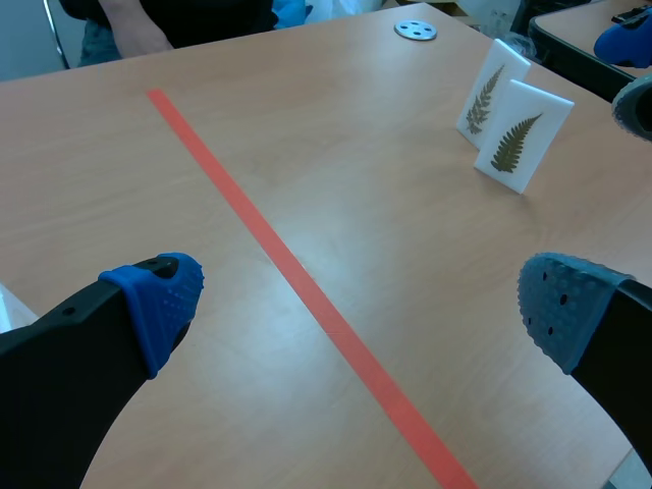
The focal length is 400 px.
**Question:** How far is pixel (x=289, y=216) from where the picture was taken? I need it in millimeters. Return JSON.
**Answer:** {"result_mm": 381}

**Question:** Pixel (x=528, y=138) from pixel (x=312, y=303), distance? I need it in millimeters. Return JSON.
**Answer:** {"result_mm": 272}

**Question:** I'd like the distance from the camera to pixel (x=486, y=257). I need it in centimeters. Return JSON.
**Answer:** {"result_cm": 37}

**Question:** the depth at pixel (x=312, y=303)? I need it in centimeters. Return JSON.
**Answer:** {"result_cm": 33}

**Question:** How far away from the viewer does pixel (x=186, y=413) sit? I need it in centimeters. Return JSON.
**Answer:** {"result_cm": 27}

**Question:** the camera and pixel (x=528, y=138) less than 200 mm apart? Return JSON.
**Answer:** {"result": false}

